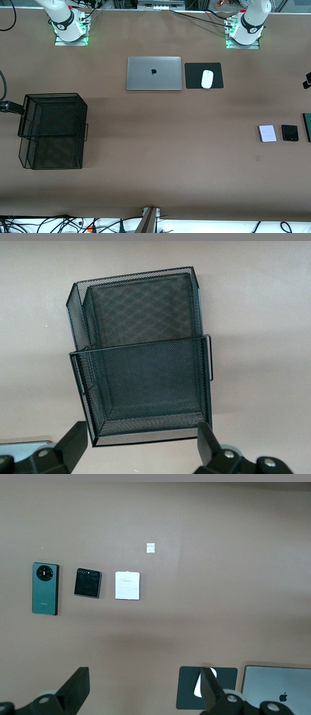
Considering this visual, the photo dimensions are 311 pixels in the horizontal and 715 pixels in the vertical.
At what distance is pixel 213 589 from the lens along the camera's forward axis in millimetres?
612

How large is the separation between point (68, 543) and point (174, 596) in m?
0.363

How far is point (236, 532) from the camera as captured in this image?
0.591m

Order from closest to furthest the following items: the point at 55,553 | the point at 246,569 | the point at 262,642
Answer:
the point at 55,553 → the point at 246,569 → the point at 262,642

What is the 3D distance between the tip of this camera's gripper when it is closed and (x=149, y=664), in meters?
0.494

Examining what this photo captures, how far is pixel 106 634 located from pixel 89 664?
11.9cm

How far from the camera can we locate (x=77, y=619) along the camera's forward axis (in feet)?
1.958

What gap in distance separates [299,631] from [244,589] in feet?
0.857

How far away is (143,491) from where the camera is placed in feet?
1.822

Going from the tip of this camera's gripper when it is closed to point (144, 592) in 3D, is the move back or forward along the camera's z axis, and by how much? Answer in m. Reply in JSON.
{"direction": "forward", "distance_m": 0.435}

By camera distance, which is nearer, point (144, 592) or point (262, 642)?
point (144, 592)

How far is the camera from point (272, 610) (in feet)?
2.089

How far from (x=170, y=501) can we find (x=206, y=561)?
0.211 m

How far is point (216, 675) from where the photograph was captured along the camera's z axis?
25.68 inches

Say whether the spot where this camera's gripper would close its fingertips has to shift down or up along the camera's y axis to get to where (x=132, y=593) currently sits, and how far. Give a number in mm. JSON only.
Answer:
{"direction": "up", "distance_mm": 86}

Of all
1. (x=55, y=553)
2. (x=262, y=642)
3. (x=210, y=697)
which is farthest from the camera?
(x=262, y=642)

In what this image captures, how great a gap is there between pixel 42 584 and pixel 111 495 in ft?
1.109

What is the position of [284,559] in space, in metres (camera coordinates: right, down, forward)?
(0.419, -0.136, 0.614)

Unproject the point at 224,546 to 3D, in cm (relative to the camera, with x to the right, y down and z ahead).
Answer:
(21.3, -17.1, 59.5)

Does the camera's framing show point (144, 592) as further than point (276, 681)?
No

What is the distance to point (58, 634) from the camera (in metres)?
0.599

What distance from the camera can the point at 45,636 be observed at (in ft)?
1.959

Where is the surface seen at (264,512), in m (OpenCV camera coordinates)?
(0.339, -0.277, 0.588)

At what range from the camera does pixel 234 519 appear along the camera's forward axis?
1.919 ft

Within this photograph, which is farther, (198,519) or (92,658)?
(92,658)

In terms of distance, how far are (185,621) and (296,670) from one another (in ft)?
1.455

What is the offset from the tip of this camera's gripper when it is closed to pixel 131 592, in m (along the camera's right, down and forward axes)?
(-0.067, -0.088, 0.421)
